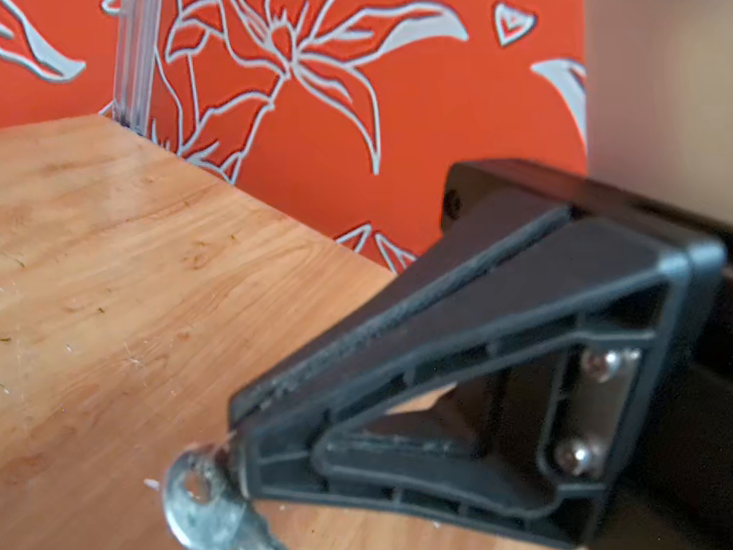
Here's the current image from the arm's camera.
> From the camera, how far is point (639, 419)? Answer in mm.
106 millimetres
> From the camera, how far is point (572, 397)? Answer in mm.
109 millimetres
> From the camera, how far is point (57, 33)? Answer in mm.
625 millimetres
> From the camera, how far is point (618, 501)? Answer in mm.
112 millimetres
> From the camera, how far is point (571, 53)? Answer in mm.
572 millimetres
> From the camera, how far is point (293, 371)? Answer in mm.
93 millimetres
